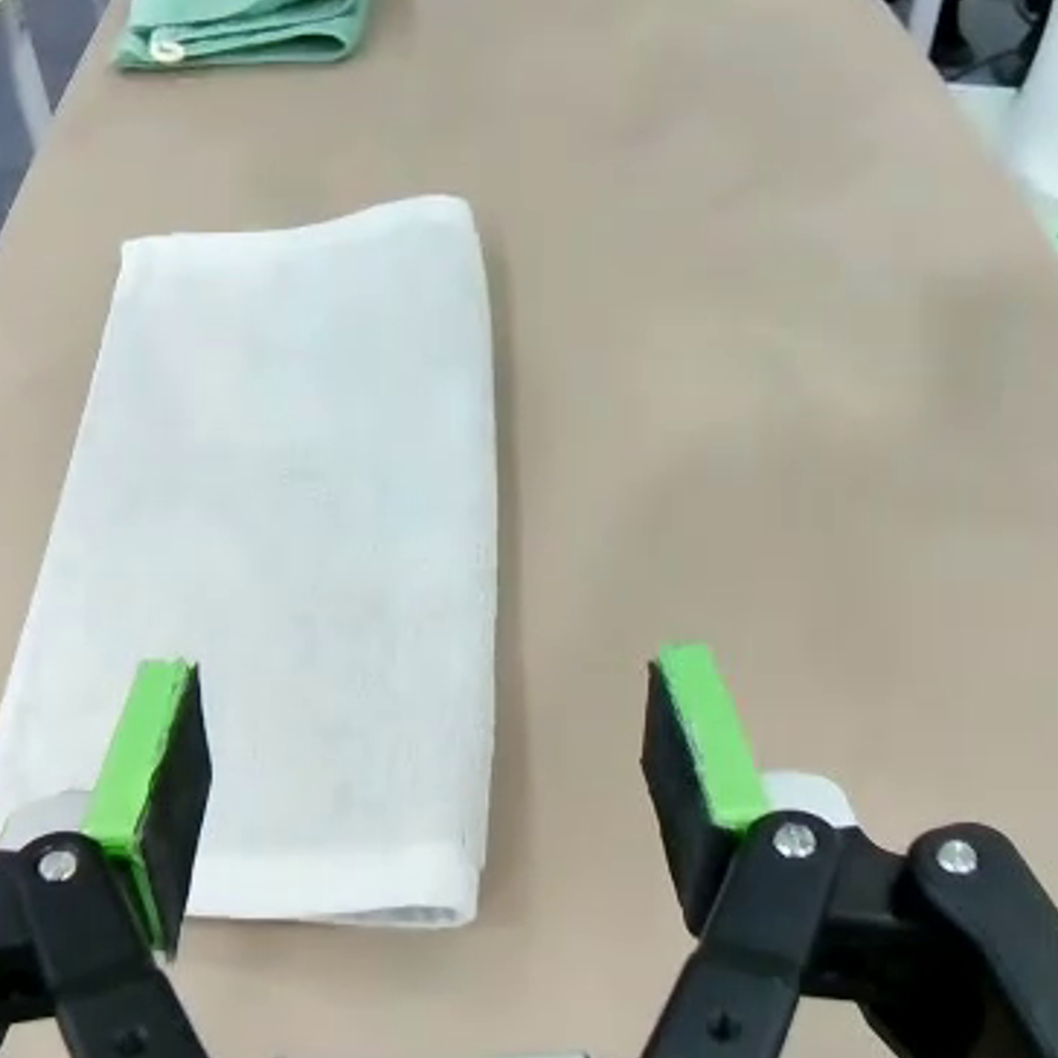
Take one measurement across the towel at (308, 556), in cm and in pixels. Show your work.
Physical span ≈ 18.4 cm
Opposite edges: (47, 539), (494, 569)
Apparent span = sqrt((494 - 47)^2 + (569 - 539)^2) = 448 px
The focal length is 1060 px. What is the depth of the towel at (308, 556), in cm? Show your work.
Depth = focal length * physical span / apparent span = 1060 * 18.4 / 448 = 43.5 cm
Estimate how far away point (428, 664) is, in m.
0.374
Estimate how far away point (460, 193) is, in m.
0.563
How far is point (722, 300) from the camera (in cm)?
49.8
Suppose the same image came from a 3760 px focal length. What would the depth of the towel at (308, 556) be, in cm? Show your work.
Depth = focal length * physical span / apparent span = 3760 * 18.4 / 448 = 154.4 cm
